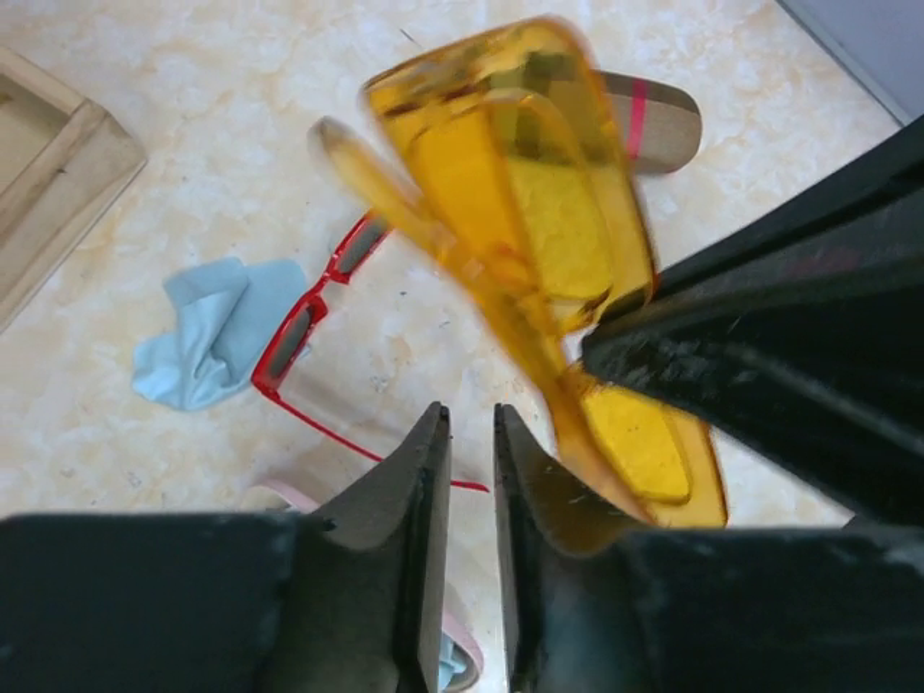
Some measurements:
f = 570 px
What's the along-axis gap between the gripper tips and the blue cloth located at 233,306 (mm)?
Something like 160 mm.
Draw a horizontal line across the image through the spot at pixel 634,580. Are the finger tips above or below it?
In the image, the finger tips are above the spot at pixel 634,580.
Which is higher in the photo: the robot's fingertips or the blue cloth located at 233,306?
The blue cloth located at 233,306 is higher in the photo.
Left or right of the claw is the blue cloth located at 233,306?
Confirmed: left.
